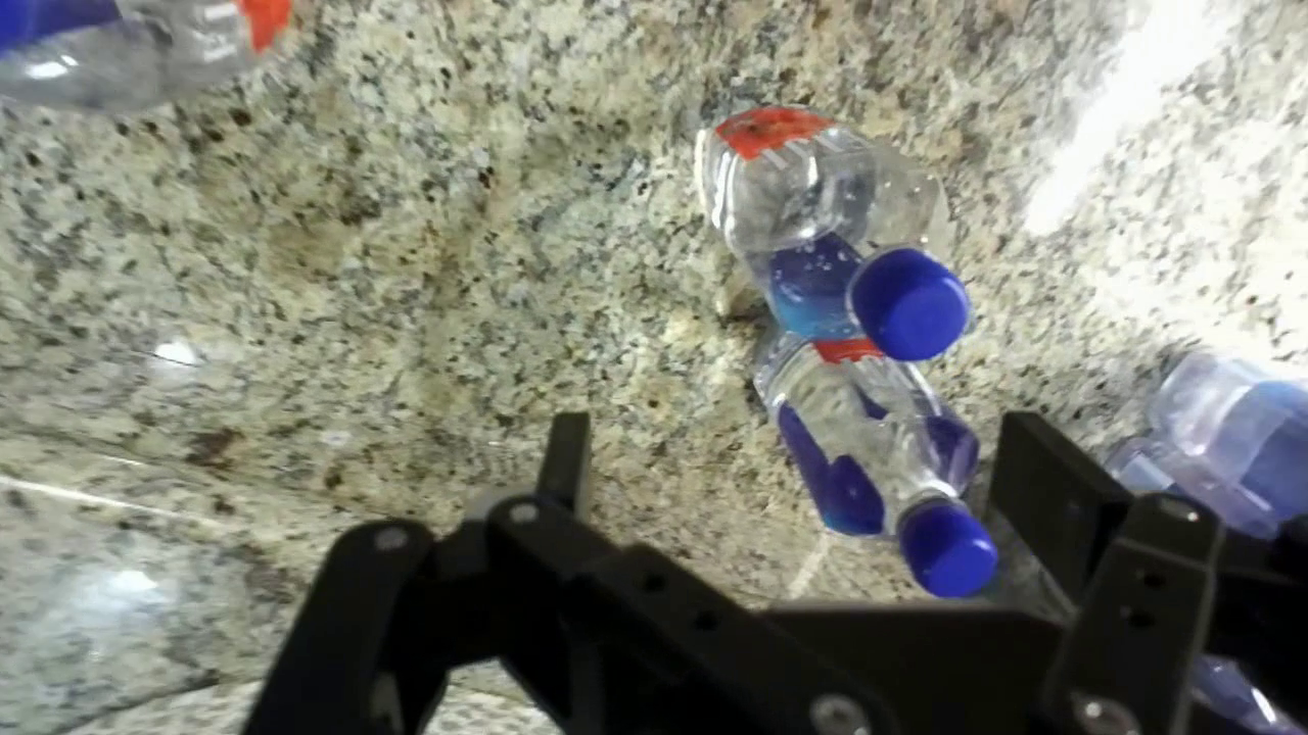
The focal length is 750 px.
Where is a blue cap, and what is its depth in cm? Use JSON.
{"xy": [905, 292], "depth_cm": 21.8}
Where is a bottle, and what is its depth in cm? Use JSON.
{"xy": [824, 205], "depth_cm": 27.3}
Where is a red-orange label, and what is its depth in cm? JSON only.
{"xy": [760, 129], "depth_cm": 31.2}
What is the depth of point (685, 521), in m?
0.44
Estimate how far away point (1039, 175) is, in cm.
39.8
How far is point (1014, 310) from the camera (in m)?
0.44
